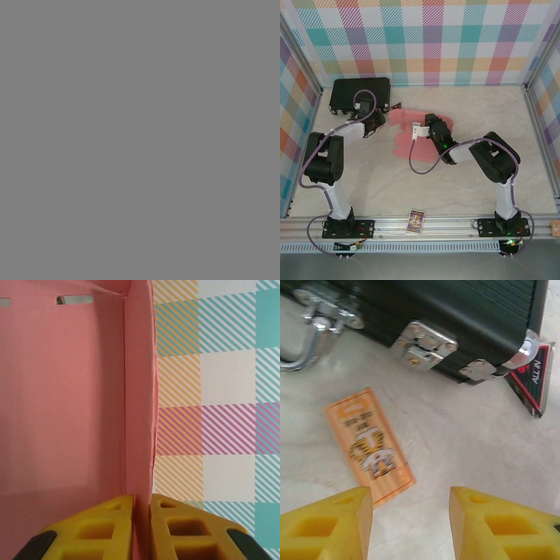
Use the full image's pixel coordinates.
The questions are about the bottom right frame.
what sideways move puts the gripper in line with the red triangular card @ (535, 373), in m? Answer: 0.101 m to the right
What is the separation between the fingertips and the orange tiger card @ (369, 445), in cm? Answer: ~5.2 cm
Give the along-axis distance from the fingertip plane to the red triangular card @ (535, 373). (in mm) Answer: ~125 mm
